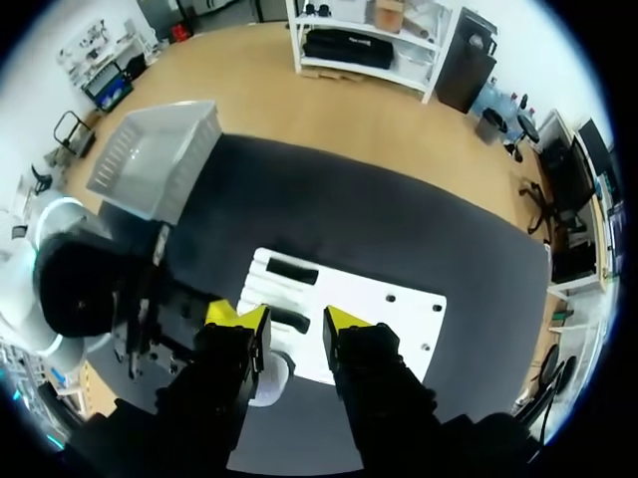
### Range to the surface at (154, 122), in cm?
Somewhere near 37.0 cm.

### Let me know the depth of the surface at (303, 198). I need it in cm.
It's about 32.4 cm away.

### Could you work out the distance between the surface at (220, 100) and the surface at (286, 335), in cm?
Estimated: 189.4 cm.

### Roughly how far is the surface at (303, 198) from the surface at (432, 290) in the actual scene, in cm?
It's about 24.6 cm.

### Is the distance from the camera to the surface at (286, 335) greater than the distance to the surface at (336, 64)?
Nope.

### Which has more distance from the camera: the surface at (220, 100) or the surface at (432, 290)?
The surface at (220, 100) is more distant.

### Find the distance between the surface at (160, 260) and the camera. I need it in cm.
It's roughly 13.6 cm from the lens.

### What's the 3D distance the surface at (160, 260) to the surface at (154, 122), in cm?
Roughly 45.8 cm in a straight line.

